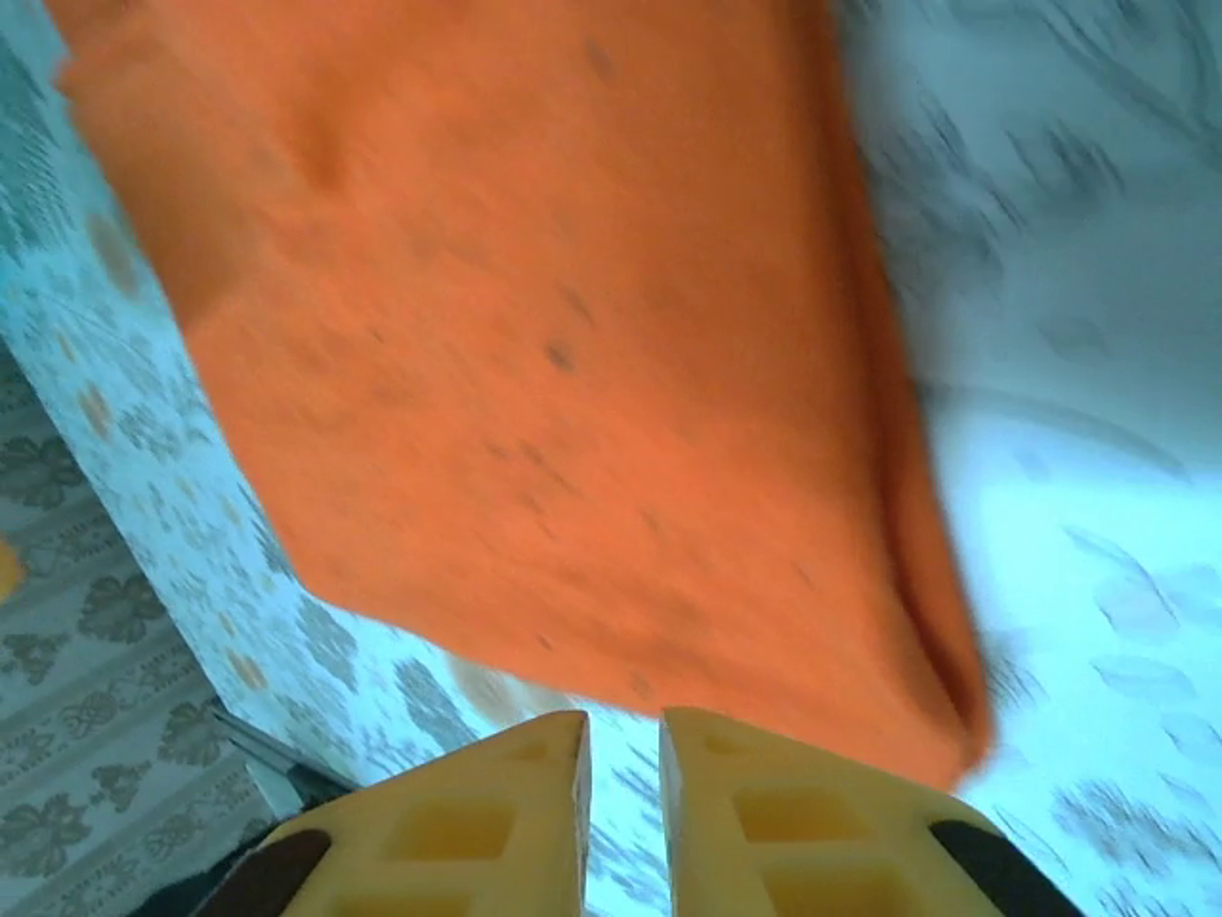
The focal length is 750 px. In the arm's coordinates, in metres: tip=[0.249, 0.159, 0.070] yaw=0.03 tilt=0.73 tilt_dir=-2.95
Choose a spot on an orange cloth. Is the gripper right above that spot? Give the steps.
Orange cloth: at (524, 281)
Going straight down, the gripper lands at: (821, 546)
Gap right in the picture ≈ -0.068 m
Gap up in the picture ≈ 0.033 m
Picture right, in the arm's axes = (cos(yaw), sin(yaw)) = (cos(0.03), sin(0.03)) = (1.000, 0.030)
Picture up, in the arm's axes = (-sin(yaw), cos(yaw)) = (-0.030, 1.000)
Move = gap right × picture right + gap up × picture up = -0.068 × (1.000, 0.030) + 0.033 × (-0.030, 1.000) = (-0.069, 0.031) m
Target = tip + move = (0.249, 0.159) + (-0.069, 0.031) = (0.180, 0.190) m
Distance to move = √((-0.069)² + 0.031²) = 0.076 m
Lined up (within 0.02 m)? 0.076 ≥ 0.02, so no
